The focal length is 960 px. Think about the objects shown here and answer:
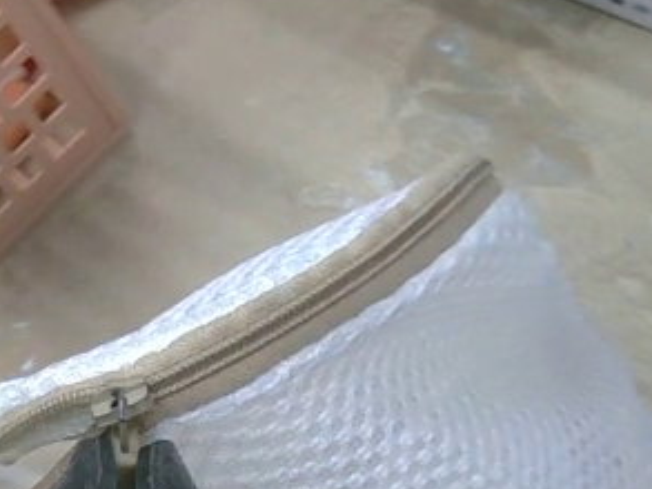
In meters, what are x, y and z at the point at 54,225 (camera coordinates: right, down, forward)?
(-0.131, -0.010, 0.455)

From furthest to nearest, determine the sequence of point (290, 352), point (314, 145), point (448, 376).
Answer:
point (314, 145)
point (448, 376)
point (290, 352)

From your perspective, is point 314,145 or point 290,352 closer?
point 290,352

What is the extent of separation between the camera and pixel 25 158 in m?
0.442

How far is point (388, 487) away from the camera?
16.5 centimetres

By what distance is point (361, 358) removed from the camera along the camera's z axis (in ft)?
0.547

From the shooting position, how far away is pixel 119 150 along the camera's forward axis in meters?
0.470

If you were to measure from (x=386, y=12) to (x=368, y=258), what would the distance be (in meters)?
0.323

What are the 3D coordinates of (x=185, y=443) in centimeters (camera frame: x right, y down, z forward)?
(-2.1, 3.0, 14.4)

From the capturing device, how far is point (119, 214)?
0.449 metres

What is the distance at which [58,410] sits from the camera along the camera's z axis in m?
0.142

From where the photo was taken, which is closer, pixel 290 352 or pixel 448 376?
pixel 290 352

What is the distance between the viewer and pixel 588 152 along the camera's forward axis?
411 mm

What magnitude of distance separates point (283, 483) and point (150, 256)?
0.292m

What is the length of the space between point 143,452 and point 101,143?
350 millimetres

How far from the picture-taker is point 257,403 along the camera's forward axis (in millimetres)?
152

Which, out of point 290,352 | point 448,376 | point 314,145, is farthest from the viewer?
point 314,145

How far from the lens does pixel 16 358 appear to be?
42.1 centimetres

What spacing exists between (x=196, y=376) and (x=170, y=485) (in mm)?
33

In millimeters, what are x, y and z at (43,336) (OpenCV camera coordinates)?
(-129, 41, 424)

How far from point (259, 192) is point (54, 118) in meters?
0.100
